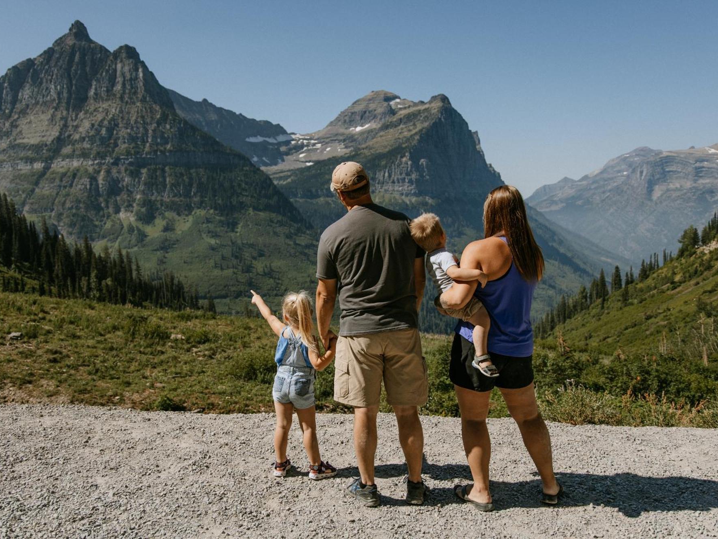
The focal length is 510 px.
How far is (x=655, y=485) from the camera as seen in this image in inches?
248

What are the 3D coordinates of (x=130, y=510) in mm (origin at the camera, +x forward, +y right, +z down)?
(5816, -2575, 2726)

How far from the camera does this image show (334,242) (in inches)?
216

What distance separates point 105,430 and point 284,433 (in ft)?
11.7

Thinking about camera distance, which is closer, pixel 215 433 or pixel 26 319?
pixel 215 433

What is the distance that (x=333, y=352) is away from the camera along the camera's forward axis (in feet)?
20.7

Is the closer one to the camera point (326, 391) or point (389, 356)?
point (389, 356)

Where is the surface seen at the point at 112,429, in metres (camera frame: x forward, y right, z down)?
(8.40, -4.01, 2.61)

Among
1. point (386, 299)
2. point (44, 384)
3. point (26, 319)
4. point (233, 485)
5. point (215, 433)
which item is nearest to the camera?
point (386, 299)

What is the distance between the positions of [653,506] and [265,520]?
14.4ft

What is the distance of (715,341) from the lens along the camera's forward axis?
1666 inches

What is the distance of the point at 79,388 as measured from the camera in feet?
38.1

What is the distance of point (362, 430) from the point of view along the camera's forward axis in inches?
222

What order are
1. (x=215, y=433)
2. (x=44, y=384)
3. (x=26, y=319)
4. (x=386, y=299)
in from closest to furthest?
(x=386, y=299) < (x=215, y=433) < (x=44, y=384) < (x=26, y=319)

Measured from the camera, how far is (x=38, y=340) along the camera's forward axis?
1440 cm

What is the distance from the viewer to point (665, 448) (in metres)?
7.52

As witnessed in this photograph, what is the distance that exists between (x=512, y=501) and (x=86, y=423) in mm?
6976

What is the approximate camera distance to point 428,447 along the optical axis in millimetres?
7738

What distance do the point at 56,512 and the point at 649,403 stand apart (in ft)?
33.4

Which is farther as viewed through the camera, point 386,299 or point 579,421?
point 579,421

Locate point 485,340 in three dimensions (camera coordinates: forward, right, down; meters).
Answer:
(5.25, 1.32, 0.74)

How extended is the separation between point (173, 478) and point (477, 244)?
4866 mm

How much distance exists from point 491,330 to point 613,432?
4615 mm
